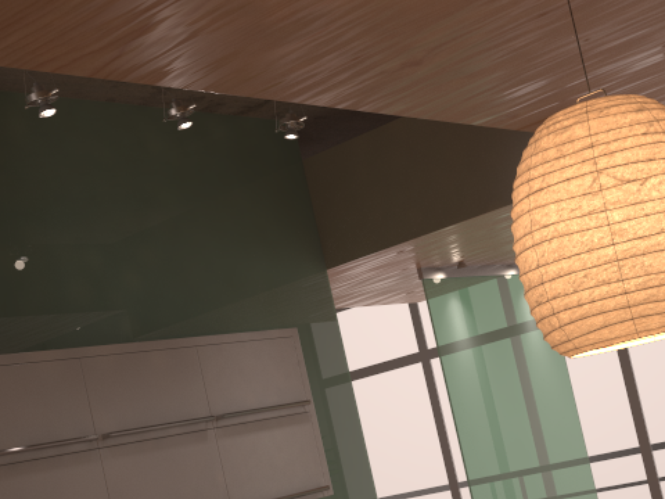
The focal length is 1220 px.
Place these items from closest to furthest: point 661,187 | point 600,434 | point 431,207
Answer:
point 661,187 → point 431,207 → point 600,434

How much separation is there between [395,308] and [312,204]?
5387mm

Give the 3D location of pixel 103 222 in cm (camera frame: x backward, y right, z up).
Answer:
(-528, -95, 11)

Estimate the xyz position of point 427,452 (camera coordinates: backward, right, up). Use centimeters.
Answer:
(-1135, 88, -190)

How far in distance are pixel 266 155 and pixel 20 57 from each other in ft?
10.0

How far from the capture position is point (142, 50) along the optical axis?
3232 millimetres

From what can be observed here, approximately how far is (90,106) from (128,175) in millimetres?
324

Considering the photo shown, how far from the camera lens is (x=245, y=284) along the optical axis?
578cm

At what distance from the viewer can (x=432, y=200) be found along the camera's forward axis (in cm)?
579

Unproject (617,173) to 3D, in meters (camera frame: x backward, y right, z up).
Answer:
(-2.08, 0.49, 0.13)

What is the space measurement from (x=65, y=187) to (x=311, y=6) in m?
2.31

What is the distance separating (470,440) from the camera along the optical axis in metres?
6.78

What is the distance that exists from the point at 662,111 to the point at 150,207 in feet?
11.8

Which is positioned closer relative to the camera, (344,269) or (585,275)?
(585,275)

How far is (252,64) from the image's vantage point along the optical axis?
350 cm

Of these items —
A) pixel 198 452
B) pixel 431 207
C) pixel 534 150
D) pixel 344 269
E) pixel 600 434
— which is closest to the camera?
pixel 534 150

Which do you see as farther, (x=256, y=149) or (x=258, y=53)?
(x=256, y=149)

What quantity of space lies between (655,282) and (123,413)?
2.92 metres

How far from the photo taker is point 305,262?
6131mm

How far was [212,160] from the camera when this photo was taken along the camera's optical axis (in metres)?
5.86

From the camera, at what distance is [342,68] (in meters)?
3.69

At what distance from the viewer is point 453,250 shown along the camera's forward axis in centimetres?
648

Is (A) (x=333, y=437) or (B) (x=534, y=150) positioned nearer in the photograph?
(B) (x=534, y=150)
